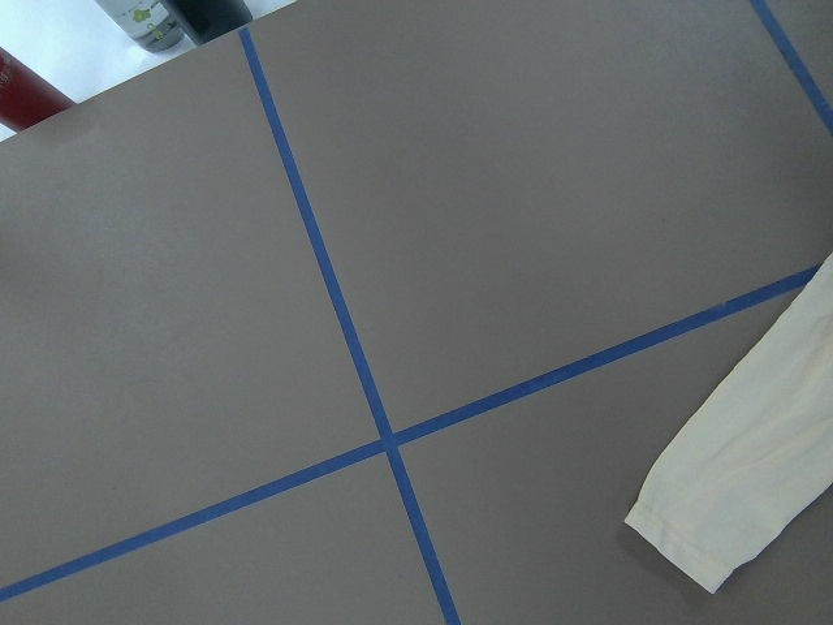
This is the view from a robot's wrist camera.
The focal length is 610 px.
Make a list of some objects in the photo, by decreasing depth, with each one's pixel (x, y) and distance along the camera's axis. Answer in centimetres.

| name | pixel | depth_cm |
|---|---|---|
| red can | [26, 99] | 59.8 |
| white cloth | [759, 449] | 41.4 |

